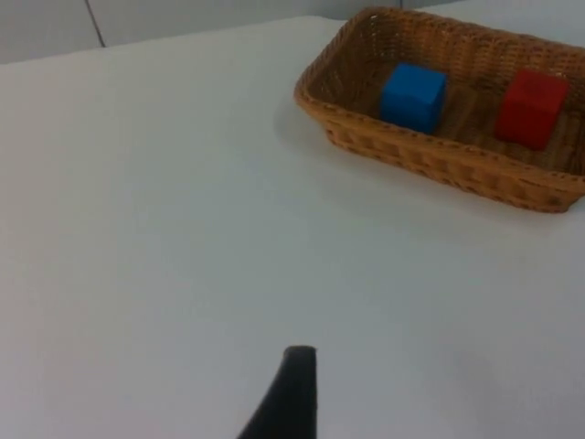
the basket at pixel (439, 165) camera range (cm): 51.2
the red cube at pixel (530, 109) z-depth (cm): 51.3
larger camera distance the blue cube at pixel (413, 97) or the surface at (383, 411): blue cube at pixel (413, 97)
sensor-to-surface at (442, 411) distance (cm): 39.8
